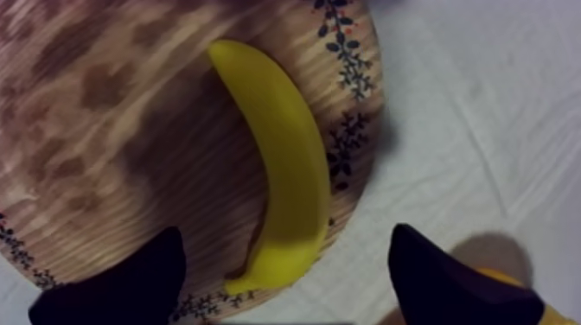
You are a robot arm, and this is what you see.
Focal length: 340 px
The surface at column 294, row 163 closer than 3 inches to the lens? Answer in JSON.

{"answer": false}

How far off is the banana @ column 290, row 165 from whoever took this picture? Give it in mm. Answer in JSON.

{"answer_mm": 156}

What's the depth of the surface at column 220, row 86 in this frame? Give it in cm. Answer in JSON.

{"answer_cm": 17.6}

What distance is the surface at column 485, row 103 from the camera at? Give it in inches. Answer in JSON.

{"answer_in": 8.2}

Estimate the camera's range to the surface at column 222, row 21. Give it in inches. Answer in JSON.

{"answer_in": 6.5}

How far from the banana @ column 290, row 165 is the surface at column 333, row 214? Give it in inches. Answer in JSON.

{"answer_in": 2.2}

